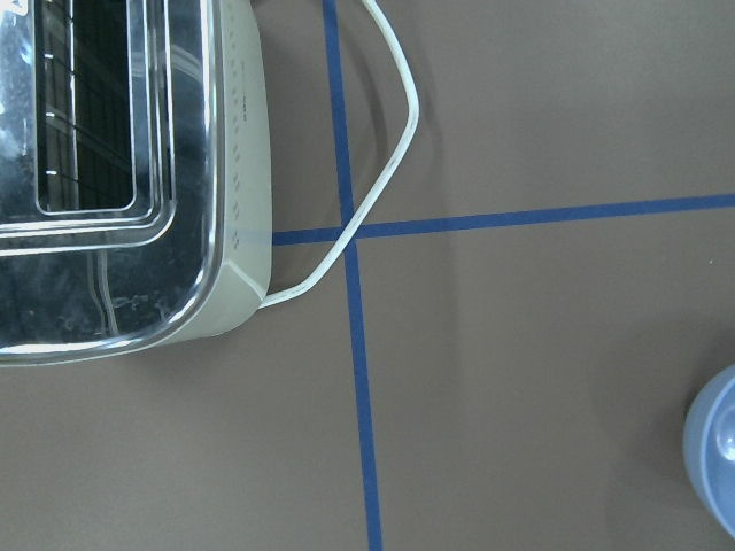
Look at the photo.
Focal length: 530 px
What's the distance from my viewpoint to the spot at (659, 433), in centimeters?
39.7 centimeters or so.

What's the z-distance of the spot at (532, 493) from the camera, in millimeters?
Roughly 390 millimeters.

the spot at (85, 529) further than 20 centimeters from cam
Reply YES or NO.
YES.

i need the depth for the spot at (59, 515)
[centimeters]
It's roughly 37.7 centimeters from the lens.

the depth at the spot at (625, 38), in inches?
16.3 inches from the camera.

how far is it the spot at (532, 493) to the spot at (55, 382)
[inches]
Estimated: 14.0 inches.

